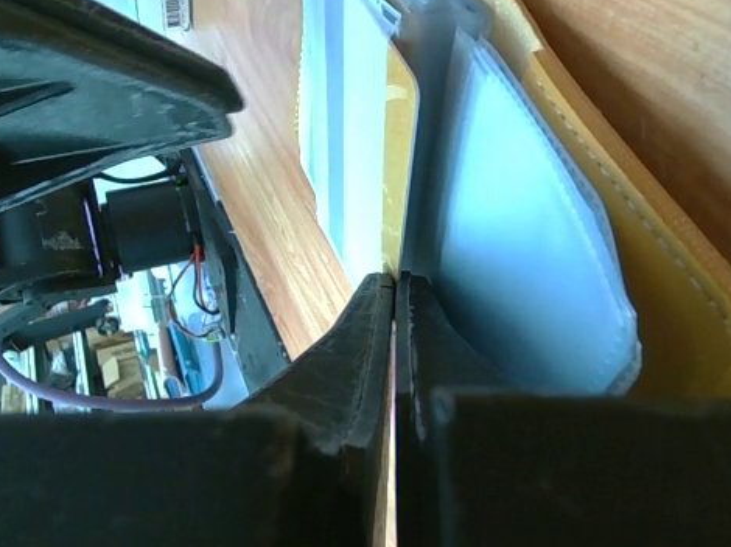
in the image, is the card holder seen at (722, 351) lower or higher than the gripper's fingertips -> Lower.
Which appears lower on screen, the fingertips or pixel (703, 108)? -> The fingertips.
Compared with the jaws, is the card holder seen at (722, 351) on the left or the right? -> Right.
